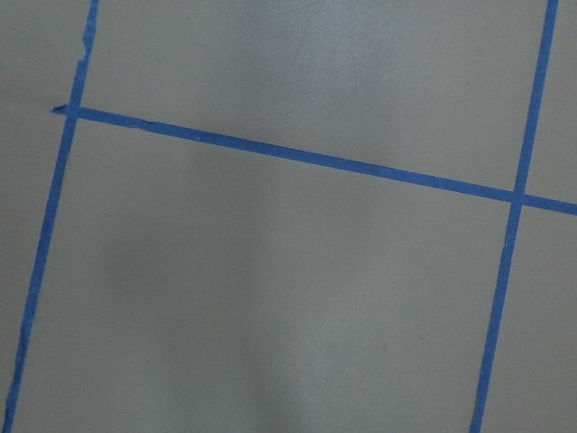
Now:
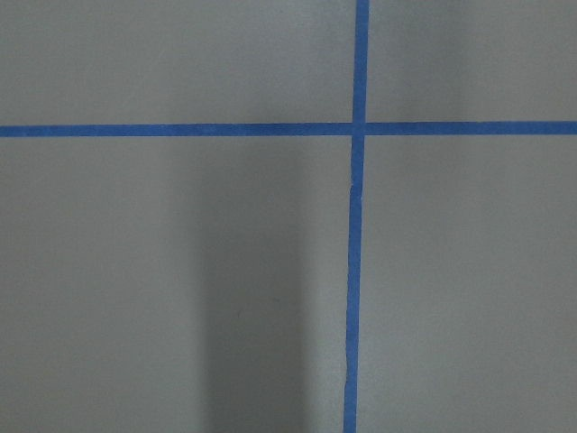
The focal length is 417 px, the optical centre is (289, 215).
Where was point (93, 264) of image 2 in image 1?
[246, 278]
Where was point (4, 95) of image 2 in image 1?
[184, 95]
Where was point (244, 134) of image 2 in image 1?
[417, 183]
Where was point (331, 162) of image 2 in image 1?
[490, 222]
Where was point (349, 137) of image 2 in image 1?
[508, 204]
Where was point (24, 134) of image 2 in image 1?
[198, 139]
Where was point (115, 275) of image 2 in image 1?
[267, 292]
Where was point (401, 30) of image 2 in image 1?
[565, 123]
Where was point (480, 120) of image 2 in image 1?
out of view
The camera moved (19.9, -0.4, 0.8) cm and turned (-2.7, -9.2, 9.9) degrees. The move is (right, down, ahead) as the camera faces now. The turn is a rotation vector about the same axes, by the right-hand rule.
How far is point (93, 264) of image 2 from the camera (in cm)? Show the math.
Same point in image 1: (246, 278)
Lens distortion: small
With the camera's turn undone = (246, 278) rotated by (2.7, 9.2, -9.9) degrees = (323, 259)
Parallax in x = 323 − 93 = 230 px
Pixels from centre = 323 − 289 = 34 px
Depth = (focal length × move right − pixels from centre × move ahead) ÷ parallax = (417 × 19.9 − 34 × 0.8) ÷ 230 = (8298.3 − 27.2) ÷ 230 = 8271.1 ÷ 230 = 36.0 cm
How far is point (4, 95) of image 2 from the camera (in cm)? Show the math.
Same point in image 1: (184, 95)
Lens distortion: small
With the camera's turn undone = (184, 95) rotated by (2.7, 9.2, -9.9) degrees = (232, 91)
Parallax in x = 232 − 4 = 228 px
Pixels from centre = 232 − 289 = -57 px
Depth = (focal length × move right − pixels from centre × move ahead) ÷ parallax = (417 × 19.9 − (-57) × 0.8) ÷ 228 = (8298.3 − (-45.6)) ÷ 228 = 8343.9 ÷ 228 = 36.6 cm
